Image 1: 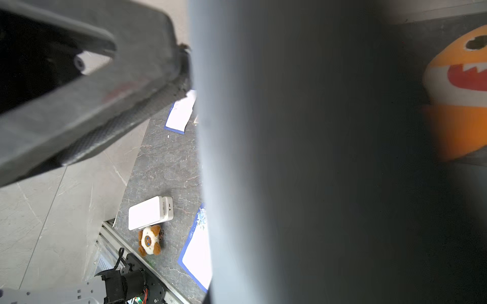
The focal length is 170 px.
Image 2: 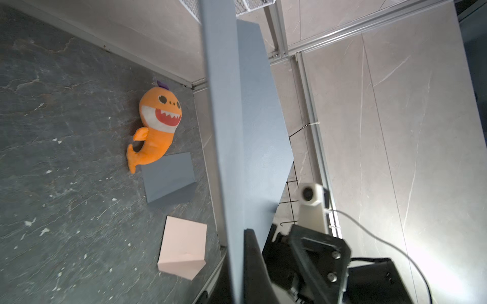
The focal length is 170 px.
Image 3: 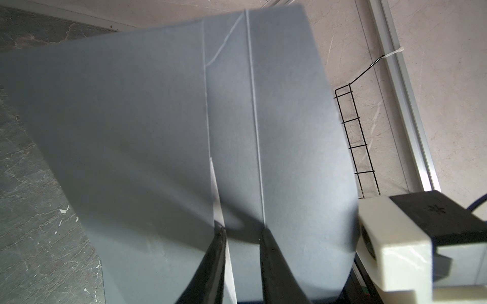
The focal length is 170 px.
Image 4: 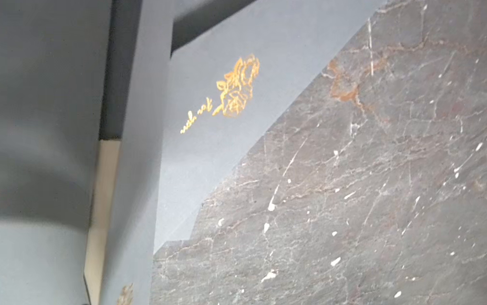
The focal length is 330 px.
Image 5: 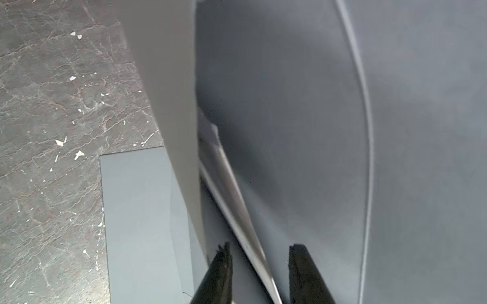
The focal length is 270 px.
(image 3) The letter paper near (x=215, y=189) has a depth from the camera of 4 inches.
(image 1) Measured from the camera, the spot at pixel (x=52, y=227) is 22 inches away.
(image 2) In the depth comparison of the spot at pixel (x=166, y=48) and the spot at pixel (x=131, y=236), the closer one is the spot at pixel (x=131, y=236).
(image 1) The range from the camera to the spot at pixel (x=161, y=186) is 23 inches.
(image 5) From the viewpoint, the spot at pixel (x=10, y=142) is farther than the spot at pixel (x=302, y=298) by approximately 10 inches.
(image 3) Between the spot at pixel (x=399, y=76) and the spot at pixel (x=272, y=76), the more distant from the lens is the spot at pixel (x=399, y=76).
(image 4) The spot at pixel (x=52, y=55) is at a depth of 3 inches.
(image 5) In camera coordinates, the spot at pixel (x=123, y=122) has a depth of 15 inches.
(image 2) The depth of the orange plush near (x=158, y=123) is 18 inches.
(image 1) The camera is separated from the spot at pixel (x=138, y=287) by 19 inches.
